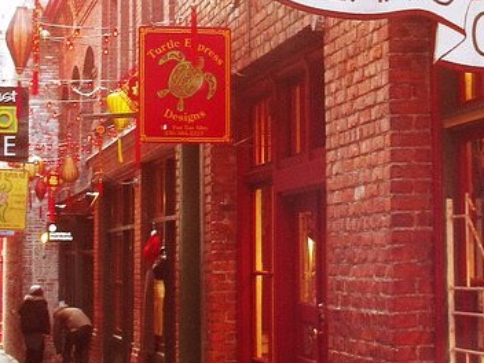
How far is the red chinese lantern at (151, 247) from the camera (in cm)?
1653.1
